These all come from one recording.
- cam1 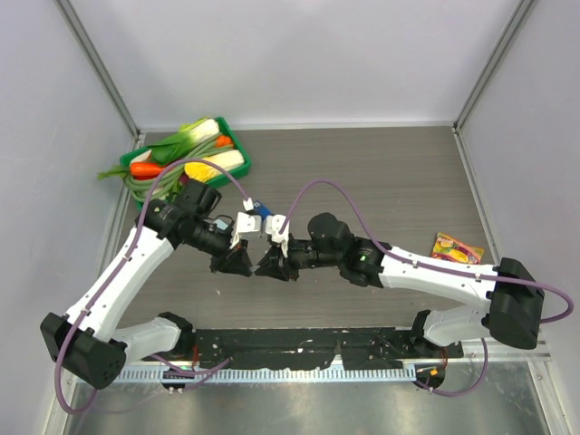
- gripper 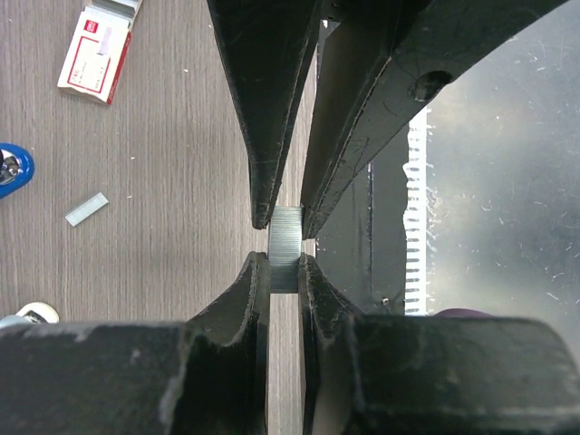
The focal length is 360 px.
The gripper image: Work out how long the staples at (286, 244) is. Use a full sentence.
Physically, the staples at (286, 244) is about 3.4 cm in length.
